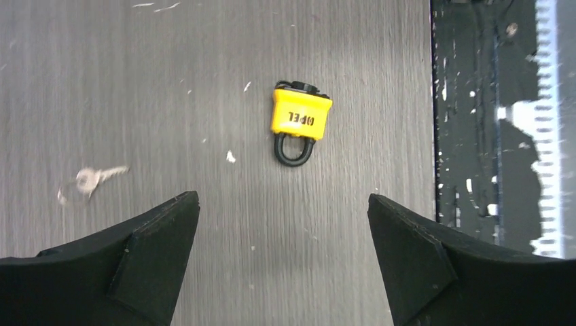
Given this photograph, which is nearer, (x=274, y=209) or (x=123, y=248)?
(x=123, y=248)

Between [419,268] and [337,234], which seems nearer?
[419,268]

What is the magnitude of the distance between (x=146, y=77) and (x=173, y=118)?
1.70 inches

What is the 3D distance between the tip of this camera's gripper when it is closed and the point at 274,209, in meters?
0.12

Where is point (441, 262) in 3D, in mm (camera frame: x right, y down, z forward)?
(42, 27, 81)

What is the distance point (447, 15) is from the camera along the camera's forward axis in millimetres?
282

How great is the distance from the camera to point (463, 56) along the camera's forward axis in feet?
0.93

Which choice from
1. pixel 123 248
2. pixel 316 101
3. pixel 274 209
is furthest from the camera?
pixel 274 209

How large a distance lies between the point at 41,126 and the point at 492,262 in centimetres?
31.7

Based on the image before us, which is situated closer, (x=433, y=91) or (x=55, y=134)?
(x=55, y=134)

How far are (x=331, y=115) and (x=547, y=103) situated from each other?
21.9 centimetres

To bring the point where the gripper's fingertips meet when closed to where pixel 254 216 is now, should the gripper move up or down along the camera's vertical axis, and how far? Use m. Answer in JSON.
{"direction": "down", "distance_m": 0.029}

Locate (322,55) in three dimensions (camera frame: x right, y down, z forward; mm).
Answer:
(32, -100, 271)

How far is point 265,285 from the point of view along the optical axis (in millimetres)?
263

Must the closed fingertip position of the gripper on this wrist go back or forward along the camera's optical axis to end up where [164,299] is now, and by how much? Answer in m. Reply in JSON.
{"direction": "back", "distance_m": 0.041}

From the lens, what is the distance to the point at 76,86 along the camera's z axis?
0.819 ft

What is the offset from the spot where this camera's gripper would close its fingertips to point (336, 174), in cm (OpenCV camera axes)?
(4.8, -0.9, 12.1)

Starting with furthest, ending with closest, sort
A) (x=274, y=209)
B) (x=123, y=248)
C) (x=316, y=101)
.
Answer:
1. (x=274, y=209)
2. (x=316, y=101)
3. (x=123, y=248)

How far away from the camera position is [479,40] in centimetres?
28.4

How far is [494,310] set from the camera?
0.06 meters

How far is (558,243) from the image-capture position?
0.29 m

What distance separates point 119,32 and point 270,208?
0.664ft

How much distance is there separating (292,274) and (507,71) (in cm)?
28.5

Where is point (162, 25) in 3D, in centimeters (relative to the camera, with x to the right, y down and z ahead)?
(-11.1, -12.2, 25.7)

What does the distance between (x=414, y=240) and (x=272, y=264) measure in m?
0.19

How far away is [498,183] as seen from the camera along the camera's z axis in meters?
0.28

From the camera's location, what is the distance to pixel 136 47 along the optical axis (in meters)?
0.26
